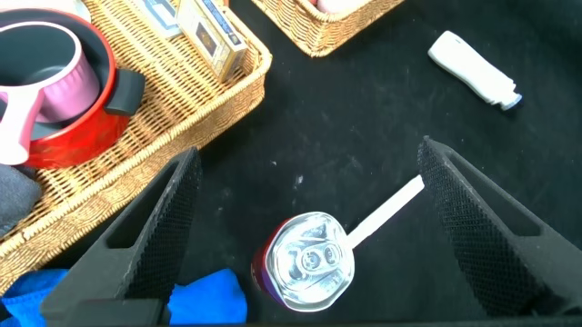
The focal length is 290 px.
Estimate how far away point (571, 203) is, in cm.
39.1
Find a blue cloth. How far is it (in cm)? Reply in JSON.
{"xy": [206, 302], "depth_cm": 24.1}
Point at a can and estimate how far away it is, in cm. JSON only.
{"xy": [302, 266], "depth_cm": 16.4}
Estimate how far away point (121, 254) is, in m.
0.071
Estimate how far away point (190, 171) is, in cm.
10.8
